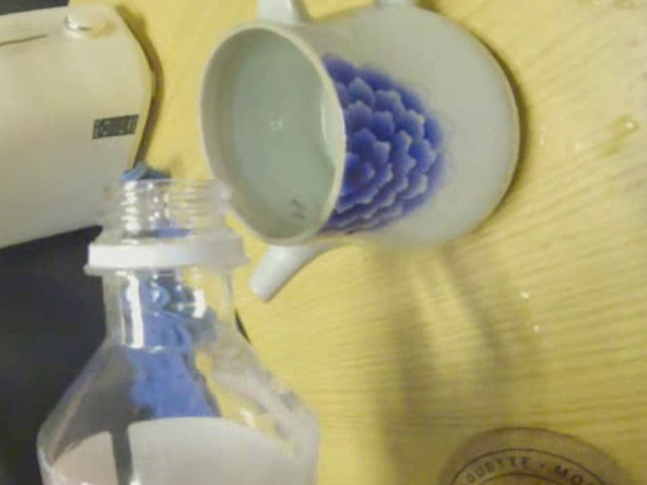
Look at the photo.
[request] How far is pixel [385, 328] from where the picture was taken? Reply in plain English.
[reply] 222 mm.
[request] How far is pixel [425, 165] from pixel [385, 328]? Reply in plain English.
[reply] Around 117 mm.
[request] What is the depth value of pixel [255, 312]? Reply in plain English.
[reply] Close to 301 mm.
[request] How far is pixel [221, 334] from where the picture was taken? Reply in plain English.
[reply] Roughly 93 mm.
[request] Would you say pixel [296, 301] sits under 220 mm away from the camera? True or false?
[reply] false
